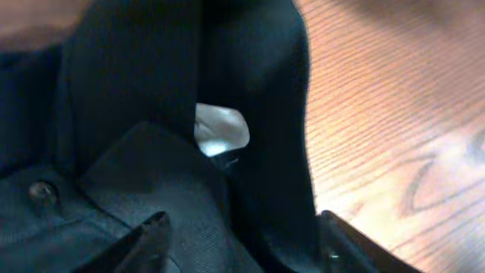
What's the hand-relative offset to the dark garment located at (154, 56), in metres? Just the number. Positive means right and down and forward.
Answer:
-0.054, -0.051, 0.083
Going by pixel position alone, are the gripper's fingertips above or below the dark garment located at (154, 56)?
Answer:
below
